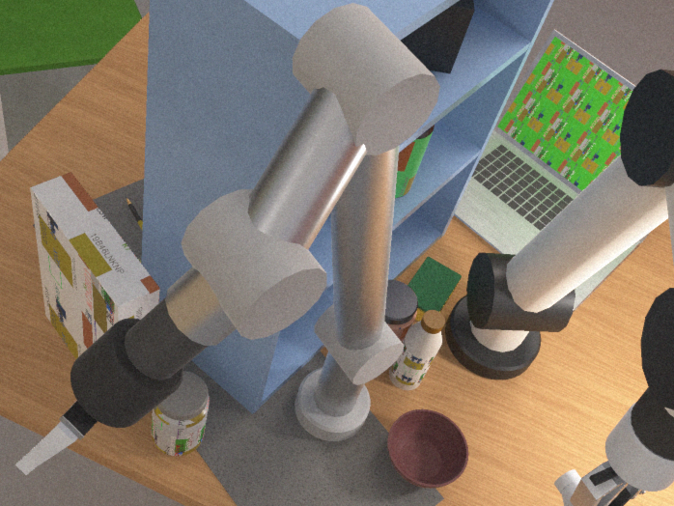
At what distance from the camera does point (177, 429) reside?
106.0 centimetres

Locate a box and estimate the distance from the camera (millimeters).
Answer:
(85,266), 964 millimeters

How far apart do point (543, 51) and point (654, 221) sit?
2.275 ft

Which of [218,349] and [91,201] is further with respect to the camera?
[218,349]

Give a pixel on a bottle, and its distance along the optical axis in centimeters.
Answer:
[418,351], 117.4 centimeters

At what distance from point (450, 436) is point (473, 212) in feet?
1.431

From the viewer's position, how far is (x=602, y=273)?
1.452 metres

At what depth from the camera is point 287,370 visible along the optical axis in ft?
4.002

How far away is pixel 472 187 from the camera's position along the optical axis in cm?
151.5

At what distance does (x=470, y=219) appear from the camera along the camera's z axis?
1468mm

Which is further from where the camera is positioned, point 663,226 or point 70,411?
point 663,226

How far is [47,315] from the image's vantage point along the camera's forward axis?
1.205 m

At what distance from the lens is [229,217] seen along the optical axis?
0.629 meters

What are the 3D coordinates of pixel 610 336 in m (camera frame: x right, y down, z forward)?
(0.437, 0.133, 1.390)

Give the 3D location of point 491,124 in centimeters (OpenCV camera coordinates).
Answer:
(21.8, -18.3, 124.0)

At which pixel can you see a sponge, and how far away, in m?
(433, 286), 1.336 m

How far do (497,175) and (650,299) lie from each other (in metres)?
0.334

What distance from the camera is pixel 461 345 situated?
128.1 centimetres

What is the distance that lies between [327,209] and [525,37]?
1.959ft

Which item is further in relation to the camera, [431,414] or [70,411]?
[431,414]
